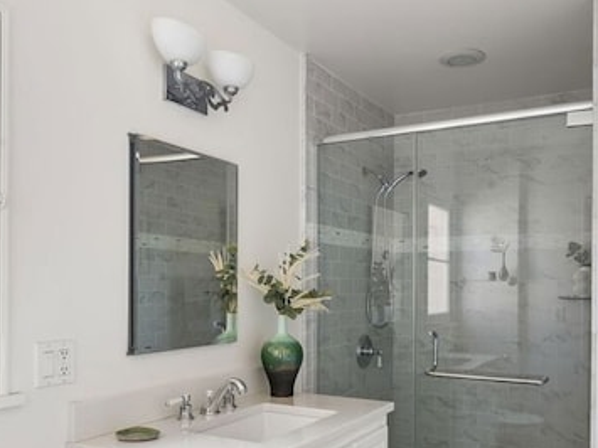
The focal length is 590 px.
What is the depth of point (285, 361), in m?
2.318
